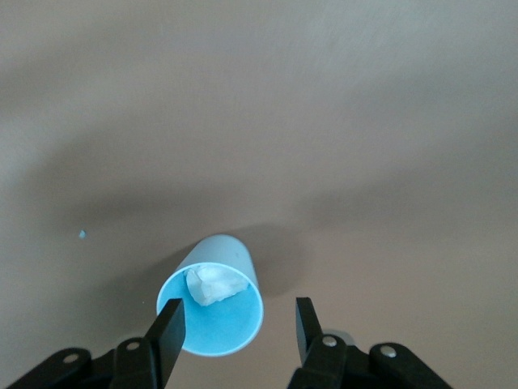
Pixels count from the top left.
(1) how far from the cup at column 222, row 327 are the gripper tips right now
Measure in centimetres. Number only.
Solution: 7.8
